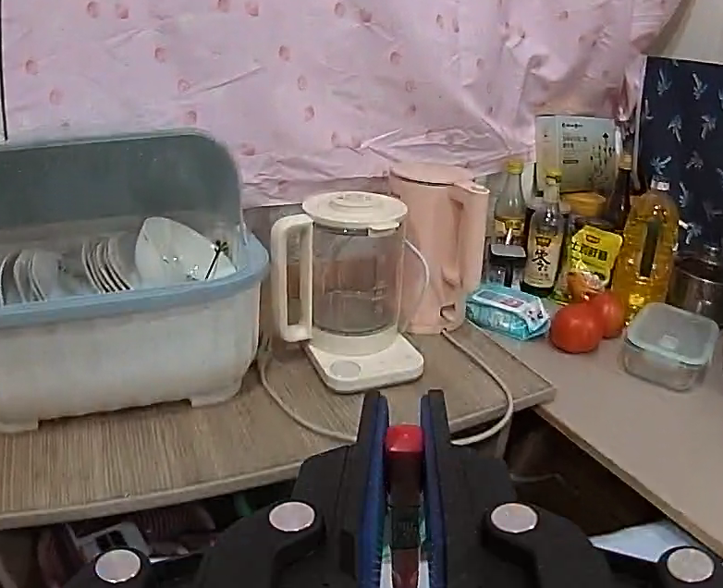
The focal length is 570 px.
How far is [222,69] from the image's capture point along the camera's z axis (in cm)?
76.2

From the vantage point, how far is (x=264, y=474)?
0.59m

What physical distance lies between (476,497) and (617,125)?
134.8 cm

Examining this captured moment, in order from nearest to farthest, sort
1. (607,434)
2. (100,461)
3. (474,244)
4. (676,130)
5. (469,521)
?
(469,521), (100,461), (607,434), (474,244), (676,130)

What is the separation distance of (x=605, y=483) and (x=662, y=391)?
19.6cm

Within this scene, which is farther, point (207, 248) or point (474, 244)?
point (474, 244)

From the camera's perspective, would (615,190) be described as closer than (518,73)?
No

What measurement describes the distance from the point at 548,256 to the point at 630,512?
1.812ft

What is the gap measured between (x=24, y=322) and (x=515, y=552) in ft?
1.86

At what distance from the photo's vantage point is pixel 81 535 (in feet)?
2.47

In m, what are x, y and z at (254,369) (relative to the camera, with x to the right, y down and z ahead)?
(-0.147, 0.104, 0.769)

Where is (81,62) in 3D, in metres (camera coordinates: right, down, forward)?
(-0.391, -0.309, 0.669)

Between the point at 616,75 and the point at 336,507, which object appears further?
the point at 616,75

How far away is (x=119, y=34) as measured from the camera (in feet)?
2.22

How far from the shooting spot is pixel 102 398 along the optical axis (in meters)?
0.60

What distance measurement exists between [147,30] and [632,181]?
0.99 meters

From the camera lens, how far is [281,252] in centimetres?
71.1

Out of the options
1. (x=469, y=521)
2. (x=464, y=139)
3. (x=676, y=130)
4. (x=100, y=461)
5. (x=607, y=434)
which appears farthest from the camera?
(x=676, y=130)

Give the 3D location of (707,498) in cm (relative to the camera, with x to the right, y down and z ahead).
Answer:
(41.6, 25.9, 57.1)

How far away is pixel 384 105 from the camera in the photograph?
91.3 cm

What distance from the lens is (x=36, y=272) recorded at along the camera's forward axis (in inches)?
25.08

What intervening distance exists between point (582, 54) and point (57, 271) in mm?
1050

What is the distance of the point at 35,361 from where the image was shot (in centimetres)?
53.8
